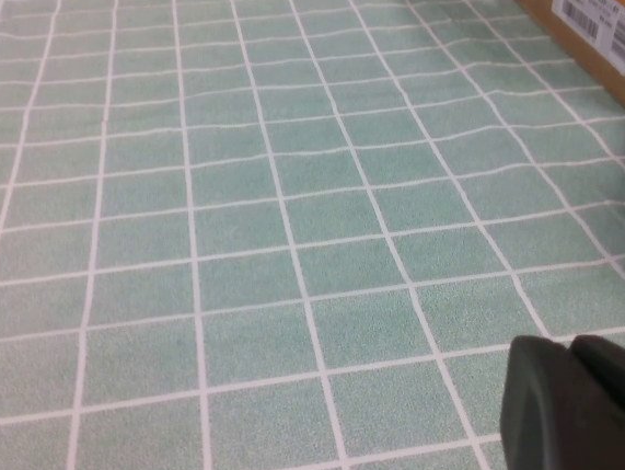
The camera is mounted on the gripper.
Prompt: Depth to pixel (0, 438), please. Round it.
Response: 24 cm.

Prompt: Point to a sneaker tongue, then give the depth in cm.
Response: I don't see the sneaker tongue anywhere in the frame.

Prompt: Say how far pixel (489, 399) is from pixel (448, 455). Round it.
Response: 3 cm.

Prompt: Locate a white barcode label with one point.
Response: (606, 12)

